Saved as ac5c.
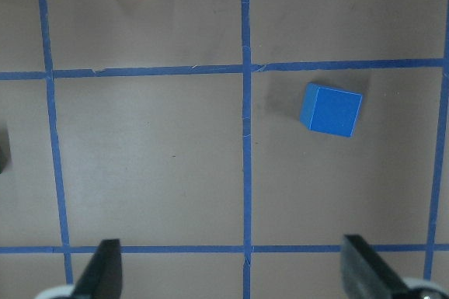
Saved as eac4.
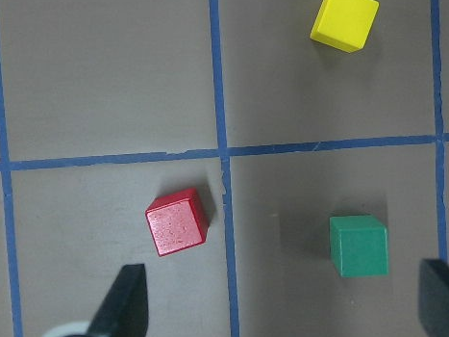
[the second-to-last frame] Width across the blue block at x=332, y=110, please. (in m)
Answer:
0.06m
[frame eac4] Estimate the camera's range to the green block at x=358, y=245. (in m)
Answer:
0.45m
